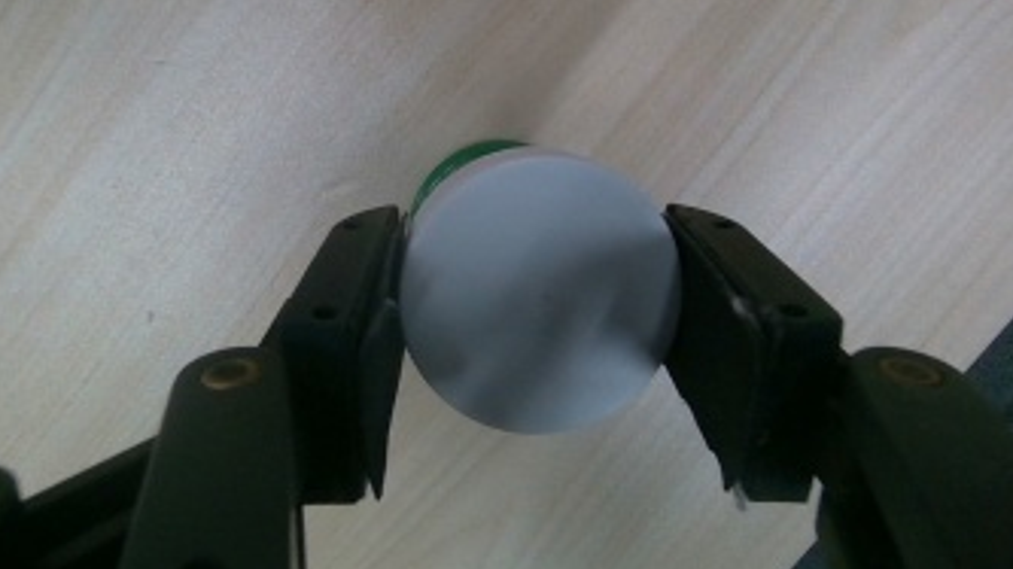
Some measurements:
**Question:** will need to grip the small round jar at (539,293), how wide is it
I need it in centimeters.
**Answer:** 3.8

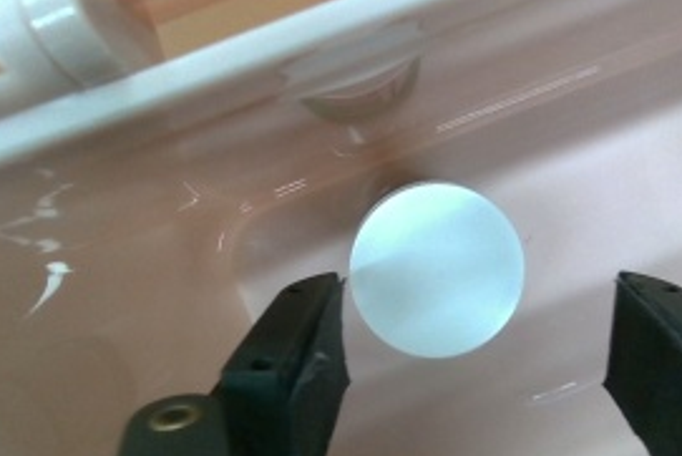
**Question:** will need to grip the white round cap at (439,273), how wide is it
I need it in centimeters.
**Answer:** 4.0

